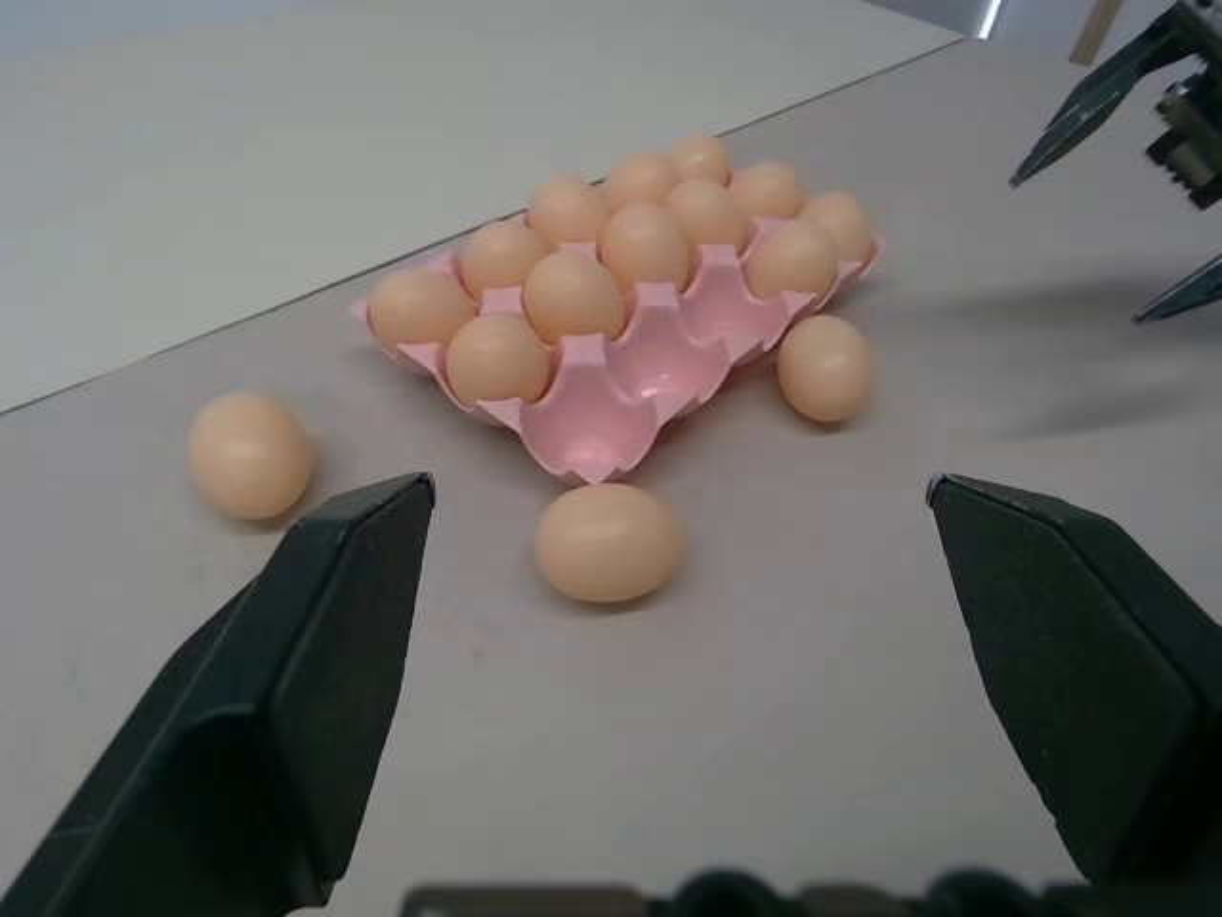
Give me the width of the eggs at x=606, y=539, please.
About 4.9 cm
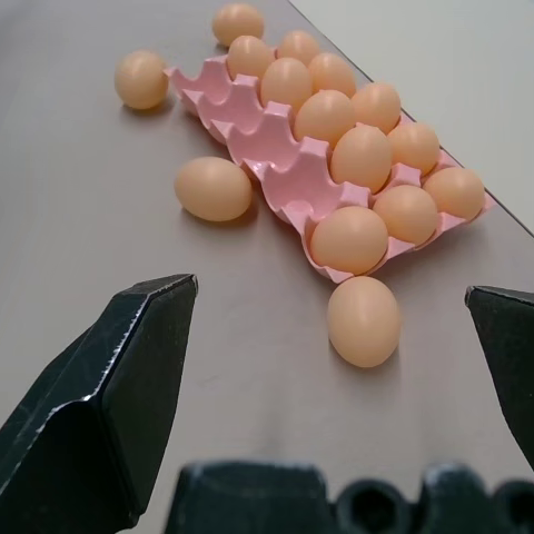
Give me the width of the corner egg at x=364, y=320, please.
About 3.7 cm
